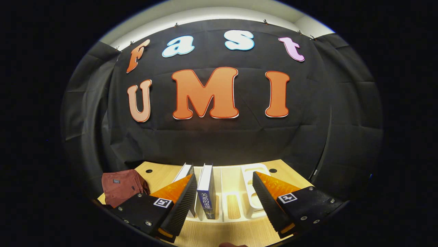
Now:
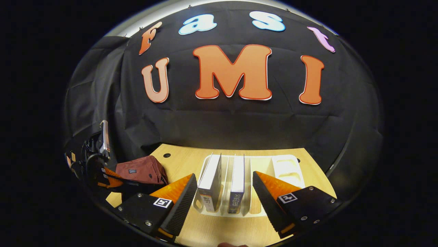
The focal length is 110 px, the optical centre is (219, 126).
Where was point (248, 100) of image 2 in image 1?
[218, 119]
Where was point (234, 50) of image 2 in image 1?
[205, 74]
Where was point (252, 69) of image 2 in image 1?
[220, 90]
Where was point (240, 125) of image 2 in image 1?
[213, 142]
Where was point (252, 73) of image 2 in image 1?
[220, 94]
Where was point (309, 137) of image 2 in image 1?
[283, 148]
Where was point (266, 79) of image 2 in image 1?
[233, 99]
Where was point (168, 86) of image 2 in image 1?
[150, 107]
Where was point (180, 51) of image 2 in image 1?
[161, 74]
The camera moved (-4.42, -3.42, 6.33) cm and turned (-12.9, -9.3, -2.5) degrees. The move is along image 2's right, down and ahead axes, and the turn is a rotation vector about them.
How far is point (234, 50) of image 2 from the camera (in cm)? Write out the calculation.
Match in image 1: (205, 74)
Lens distortion: too large to triangulate
Depth by eye ≈ 38.4 cm
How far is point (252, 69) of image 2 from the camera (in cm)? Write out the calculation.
Match in image 1: (220, 90)
Lens distortion: too large to triangulate
Depth by eye ≈ 41.1 cm
